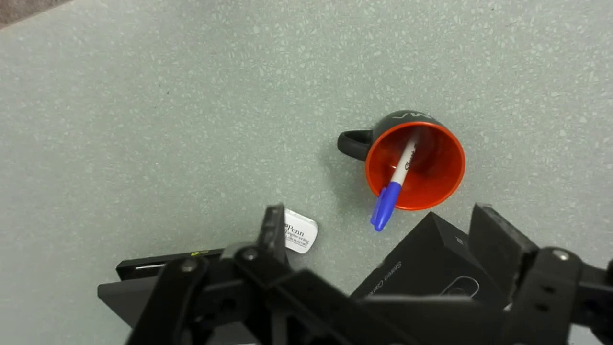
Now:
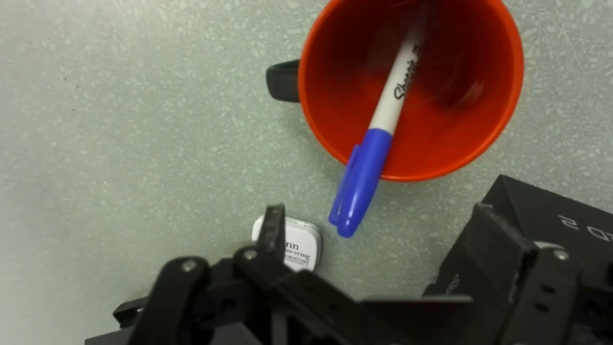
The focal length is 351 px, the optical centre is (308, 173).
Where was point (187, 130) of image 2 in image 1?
[246, 144]
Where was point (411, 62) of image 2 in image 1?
[412, 152]
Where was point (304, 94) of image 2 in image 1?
[369, 160]
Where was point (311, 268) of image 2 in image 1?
[306, 251]
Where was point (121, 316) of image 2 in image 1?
[121, 272]
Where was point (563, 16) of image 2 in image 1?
[475, 143]
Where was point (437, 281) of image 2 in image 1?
[381, 266]
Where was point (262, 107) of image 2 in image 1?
[307, 143]
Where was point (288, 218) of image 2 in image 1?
[299, 215]
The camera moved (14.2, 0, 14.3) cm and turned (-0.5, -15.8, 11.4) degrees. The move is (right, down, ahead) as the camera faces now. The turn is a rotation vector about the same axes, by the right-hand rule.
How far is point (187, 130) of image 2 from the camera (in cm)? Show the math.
Match in image 1: (246, 144)
Lens distortion: small
Without the rotation = (246, 144) rotated by (0.5, 15.8, -11.4) degrees = (338, 144)
Parallax in x = 338 − 187 = 151 px
Pixels from centre = 338 − 308 = 30 px
Depth = (focal length × move right − pixels from centre × move ahead) ÷ parallax = (351 × 14.2 − 30 × 14.3) ÷ 151 = (4984.2 − 429) ÷ 151 = 4555.2 ÷ 151 = 30.2 cm
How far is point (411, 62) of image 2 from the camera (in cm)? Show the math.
Match in image 1: (412, 152)
Lens distortion: small
Without the rotation = (412, 152) rotated by (0.5, 15.8, -11.4) degrees = (522, 113)
Parallax in x = 522 − 411 = 111 px
Pixels from centre = 522 − 308 = 214 px
Depth = (focal length × move right − pixels from centre × move ahead) ÷ parallax = (351 × 14.2 − 214 × 14.3) ÷ 111 = (4984.2 − 3060.2) ÷ 111 = 1924 ÷ 111 = 17.3 cm
